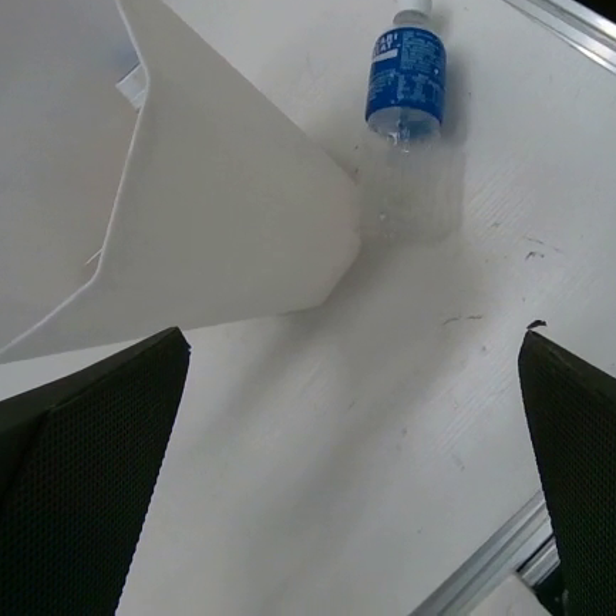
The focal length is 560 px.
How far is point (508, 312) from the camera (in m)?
0.446
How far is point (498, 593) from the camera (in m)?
0.430
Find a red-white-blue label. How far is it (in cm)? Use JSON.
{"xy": [409, 54], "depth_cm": 42.9}
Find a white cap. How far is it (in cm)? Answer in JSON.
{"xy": [411, 0], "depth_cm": 49.0}
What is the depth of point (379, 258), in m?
0.493
